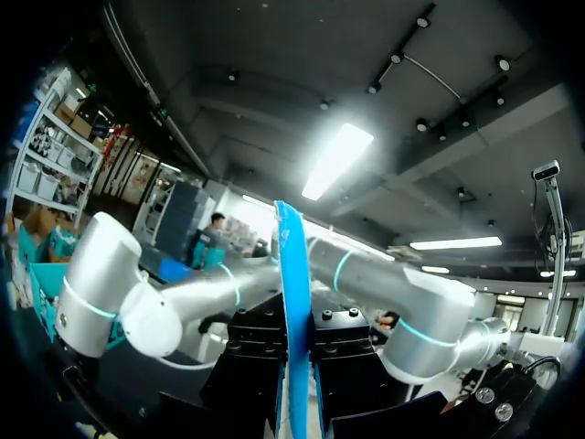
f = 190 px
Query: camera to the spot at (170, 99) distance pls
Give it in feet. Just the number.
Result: 6.6
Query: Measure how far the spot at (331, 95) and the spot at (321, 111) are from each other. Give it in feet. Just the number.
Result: 1.1
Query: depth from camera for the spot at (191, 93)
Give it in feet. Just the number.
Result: 7.5
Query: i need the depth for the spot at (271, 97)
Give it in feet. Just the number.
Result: 7.7
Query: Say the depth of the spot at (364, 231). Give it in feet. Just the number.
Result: 15.8
